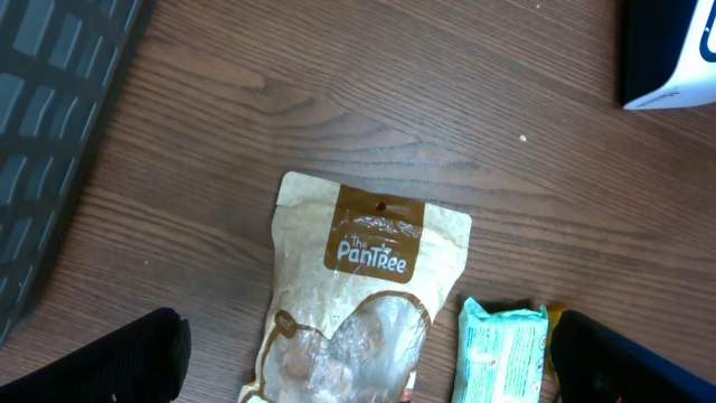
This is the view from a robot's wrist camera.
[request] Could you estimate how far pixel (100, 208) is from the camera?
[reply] Roughly 27 cm
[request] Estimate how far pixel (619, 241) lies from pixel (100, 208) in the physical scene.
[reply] Roughly 44 cm
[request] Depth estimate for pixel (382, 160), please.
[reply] Roughly 30 cm
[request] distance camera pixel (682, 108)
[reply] Roughly 33 cm
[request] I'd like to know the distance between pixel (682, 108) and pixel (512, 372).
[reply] Roughly 28 cm
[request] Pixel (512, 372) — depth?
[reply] Roughly 29 cm
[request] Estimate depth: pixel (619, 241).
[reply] Roughly 33 cm
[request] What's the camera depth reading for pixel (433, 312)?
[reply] Roughly 29 cm
